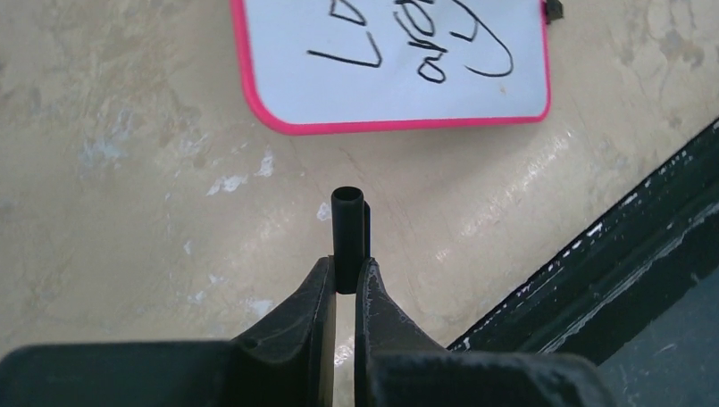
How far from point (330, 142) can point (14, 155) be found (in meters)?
0.288

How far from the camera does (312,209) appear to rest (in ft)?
1.194

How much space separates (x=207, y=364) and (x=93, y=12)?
0.430 m

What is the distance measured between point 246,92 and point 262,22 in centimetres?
3.6

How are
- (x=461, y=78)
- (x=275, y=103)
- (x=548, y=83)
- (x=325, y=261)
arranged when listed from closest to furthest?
(x=325, y=261) < (x=275, y=103) < (x=461, y=78) < (x=548, y=83)

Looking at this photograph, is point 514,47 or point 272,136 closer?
point 514,47

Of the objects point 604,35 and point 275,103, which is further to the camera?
point 604,35

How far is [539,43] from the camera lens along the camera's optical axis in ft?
1.081

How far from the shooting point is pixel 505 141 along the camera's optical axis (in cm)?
36.4

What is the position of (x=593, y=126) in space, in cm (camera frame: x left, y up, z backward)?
(-22.8, 7.5, -36.5)

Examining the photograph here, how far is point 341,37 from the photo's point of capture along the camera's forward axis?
216 millimetres

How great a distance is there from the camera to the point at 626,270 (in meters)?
0.367

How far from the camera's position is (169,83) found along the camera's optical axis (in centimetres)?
35.4

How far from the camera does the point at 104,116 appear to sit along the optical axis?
35.4cm

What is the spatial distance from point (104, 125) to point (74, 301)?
168 millimetres

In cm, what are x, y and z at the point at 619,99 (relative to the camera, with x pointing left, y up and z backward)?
(-25.4, 10.2, -36.4)

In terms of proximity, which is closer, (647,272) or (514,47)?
(514,47)

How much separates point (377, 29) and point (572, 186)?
257 millimetres

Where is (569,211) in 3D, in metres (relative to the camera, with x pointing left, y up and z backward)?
(-0.207, -0.007, -0.370)

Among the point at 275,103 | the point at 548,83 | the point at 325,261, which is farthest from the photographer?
the point at 548,83

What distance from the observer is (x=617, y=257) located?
0.367 m

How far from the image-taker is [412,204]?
36.6 cm

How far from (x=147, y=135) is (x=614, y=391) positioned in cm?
51.6
